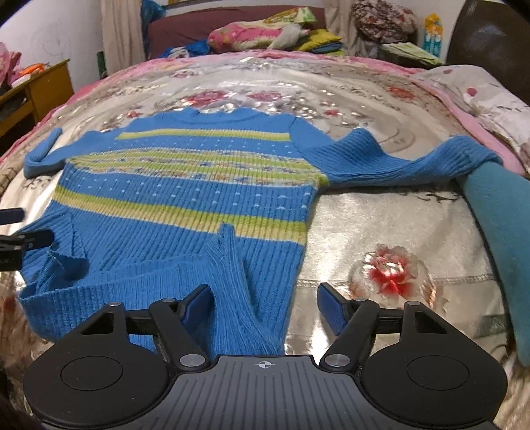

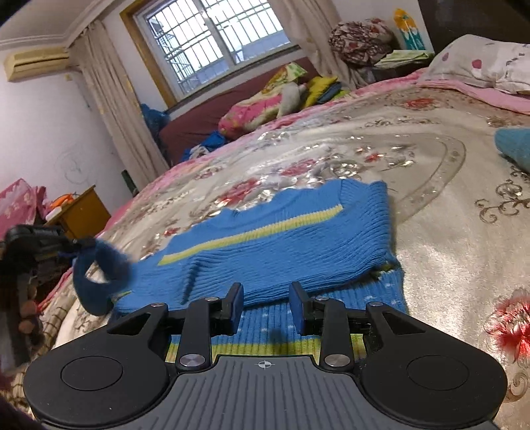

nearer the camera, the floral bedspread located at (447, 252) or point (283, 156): The floral bedspread located at (447, 252)
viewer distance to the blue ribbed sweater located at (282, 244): 251 millimeters
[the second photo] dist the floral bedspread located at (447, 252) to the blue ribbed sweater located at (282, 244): 158 millimeters
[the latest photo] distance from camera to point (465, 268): 139 millimeters
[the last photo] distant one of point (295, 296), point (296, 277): Point (296, 277)
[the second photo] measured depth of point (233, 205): 448 millimeters
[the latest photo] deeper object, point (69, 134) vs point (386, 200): Point (69, 134)
